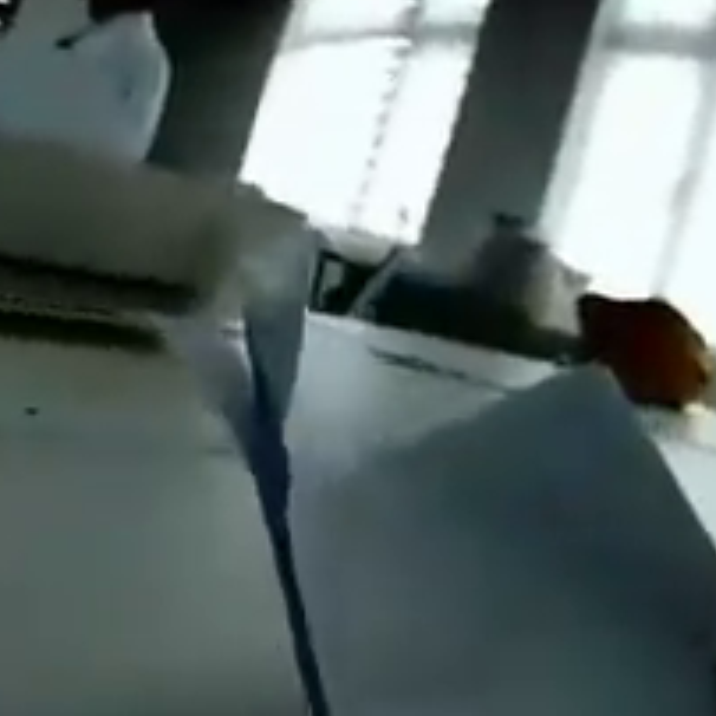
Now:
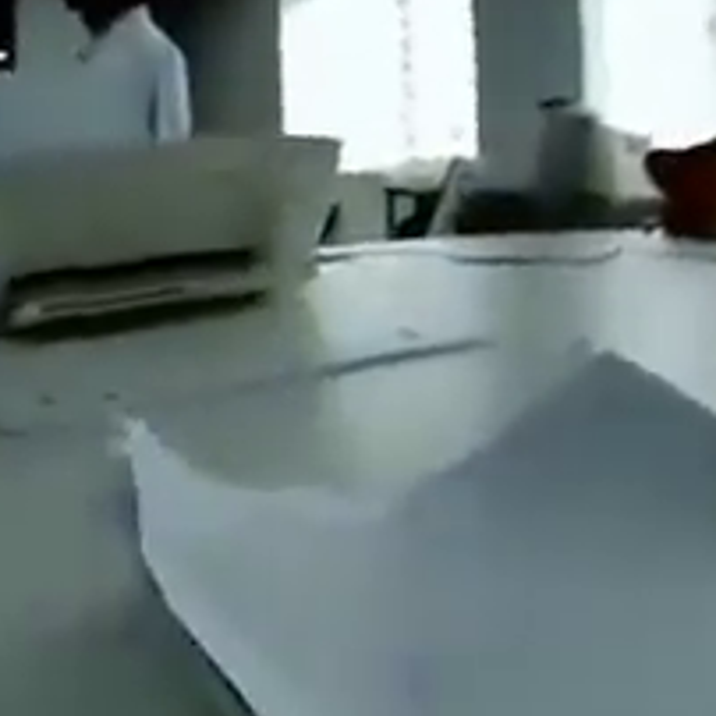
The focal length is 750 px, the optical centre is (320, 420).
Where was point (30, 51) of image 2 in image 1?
[33, 7]
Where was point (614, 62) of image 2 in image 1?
[578, 197]
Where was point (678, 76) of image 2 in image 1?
[633, 228]
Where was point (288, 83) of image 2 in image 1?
[260, 122]
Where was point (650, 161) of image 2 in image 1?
[583, 301]
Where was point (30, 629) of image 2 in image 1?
out of view
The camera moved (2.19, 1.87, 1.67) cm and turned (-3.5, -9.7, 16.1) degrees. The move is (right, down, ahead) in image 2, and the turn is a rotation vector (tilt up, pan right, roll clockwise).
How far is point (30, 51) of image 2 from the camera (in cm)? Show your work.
Match in image 1: (33, 7)
Lens distortion: too large to triangulate
Depth ~ 483.6 cm
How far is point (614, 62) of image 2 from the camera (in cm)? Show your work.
Match in image 1: (578, 197)
Lens distortion: too large to triangulate
Depth ~ 246.9 cm
